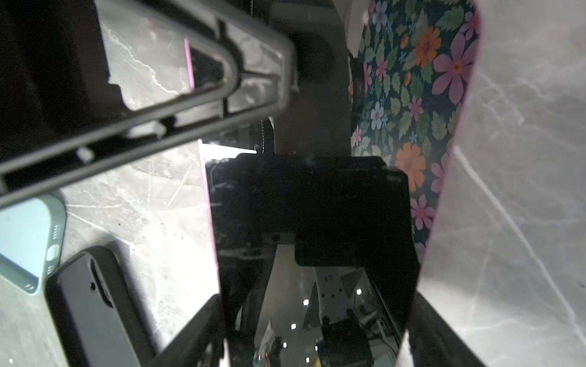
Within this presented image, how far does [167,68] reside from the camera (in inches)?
6.32

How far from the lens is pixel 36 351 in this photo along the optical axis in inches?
9.00

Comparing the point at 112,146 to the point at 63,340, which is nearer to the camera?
the point at 112,146

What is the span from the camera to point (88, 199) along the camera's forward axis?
0.640 ft

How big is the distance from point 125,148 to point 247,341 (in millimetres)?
79

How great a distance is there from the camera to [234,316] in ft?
0.308

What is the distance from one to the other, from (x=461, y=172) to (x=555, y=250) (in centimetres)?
4.9

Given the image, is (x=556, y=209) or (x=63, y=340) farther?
(x=63, y=340)

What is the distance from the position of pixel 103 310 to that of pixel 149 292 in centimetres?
4.6

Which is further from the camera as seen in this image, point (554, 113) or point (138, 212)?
point (138, 212)

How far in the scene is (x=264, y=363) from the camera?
100mm

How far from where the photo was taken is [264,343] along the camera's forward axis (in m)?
0.097

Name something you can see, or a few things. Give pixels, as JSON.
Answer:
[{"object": "phone", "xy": [310, 203]}]

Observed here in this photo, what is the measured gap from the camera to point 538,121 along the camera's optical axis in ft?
0.311

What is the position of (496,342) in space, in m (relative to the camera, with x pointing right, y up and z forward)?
(0.096, -0.070, 0.108)

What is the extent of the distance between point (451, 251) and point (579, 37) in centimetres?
10.2

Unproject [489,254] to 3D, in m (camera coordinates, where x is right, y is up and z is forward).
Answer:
(0.092, -0.031, 0.106)

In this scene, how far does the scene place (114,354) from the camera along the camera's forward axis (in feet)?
0.640
